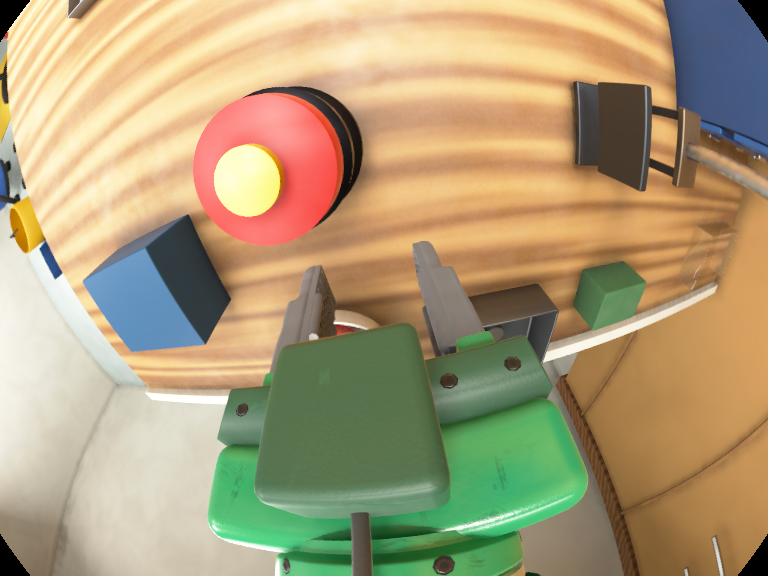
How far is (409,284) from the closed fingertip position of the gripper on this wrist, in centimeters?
15.3

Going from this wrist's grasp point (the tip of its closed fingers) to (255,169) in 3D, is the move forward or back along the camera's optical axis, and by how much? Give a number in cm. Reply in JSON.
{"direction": "back", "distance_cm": 3.9}

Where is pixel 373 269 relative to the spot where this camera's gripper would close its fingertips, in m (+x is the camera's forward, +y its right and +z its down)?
(0.135, -0.004, -0.012)

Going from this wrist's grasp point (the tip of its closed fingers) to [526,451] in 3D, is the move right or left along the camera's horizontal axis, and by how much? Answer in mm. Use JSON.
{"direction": "right", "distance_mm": 37}

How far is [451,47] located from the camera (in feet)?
0.54

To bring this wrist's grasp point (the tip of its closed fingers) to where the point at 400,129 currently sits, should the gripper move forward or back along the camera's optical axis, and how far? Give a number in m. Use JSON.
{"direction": "forward", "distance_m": 0.053}

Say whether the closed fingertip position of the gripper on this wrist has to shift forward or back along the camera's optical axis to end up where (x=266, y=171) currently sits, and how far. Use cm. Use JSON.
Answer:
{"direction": "back", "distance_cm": 3.6}

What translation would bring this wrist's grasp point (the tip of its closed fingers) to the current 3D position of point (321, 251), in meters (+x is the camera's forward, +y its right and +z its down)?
(0.120, -0.058, -0.030)

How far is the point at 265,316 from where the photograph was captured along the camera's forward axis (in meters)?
0.33

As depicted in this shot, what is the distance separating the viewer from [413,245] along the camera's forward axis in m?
0.15

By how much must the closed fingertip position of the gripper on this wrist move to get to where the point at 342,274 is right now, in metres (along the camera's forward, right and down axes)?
(0.137, -0.038, -0.006)

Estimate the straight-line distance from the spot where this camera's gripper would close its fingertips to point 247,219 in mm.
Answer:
83

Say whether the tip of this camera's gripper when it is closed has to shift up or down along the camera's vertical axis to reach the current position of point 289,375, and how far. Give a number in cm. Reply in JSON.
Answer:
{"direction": "down", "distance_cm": 2.5}

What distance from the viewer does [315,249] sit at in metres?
0.28

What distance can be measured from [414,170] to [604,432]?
4.712 feet

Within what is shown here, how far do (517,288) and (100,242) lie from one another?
581 millimetres

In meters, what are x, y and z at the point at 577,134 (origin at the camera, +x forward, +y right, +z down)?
(0.198, 0.195, -0.154)

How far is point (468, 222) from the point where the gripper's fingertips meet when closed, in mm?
153

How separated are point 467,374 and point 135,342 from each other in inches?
15.08

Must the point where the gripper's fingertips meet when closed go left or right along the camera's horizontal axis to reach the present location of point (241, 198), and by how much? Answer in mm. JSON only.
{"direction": "left", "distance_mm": 68}
